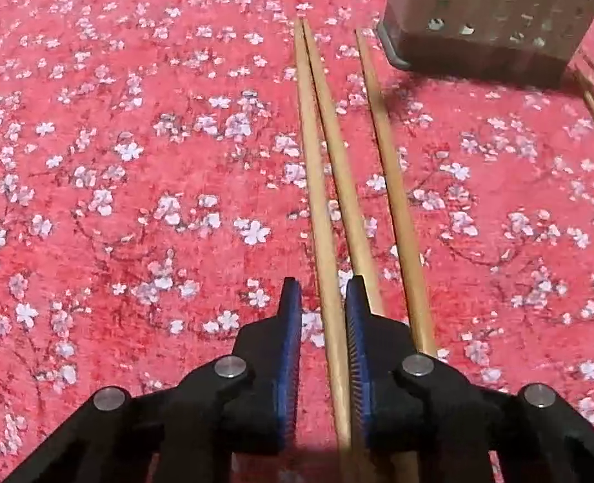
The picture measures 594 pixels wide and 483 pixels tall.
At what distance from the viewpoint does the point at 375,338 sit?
93 millimetres

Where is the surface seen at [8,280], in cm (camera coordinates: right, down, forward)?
(-11.4, 1.9, 12.6)

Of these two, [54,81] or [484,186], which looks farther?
[54,81]

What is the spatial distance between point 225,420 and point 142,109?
6.16 inches

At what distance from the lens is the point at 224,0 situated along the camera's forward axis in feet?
0.78

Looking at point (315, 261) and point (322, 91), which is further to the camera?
point (322, 91)

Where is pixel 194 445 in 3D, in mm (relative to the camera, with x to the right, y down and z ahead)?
(-18, 36, 61)

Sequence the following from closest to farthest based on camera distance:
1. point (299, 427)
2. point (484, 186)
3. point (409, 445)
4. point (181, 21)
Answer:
point (409, 445) → point (299, 427) → point (484, 186) → point (181, 21)

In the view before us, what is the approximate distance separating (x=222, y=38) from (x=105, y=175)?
0.12 m

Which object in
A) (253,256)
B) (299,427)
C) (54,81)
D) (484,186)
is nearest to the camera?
(299,427)

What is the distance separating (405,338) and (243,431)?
1.76 inches

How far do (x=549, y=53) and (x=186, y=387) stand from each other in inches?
10.22

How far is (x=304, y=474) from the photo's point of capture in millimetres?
104

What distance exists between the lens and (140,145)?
16.4cm

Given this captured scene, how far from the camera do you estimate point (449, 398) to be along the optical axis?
2.77 inches

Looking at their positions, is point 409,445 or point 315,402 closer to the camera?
point 409,445

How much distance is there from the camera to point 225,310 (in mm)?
130

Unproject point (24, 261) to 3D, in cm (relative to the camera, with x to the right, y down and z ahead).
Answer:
(-10.8, 1.2, 13.1)

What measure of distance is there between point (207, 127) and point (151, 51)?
0.258 feet

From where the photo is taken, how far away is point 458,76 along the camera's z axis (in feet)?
0.68

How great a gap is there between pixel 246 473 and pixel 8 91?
0.23 meters

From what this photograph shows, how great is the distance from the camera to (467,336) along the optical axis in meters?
0.13

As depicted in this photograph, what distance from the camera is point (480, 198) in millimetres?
159
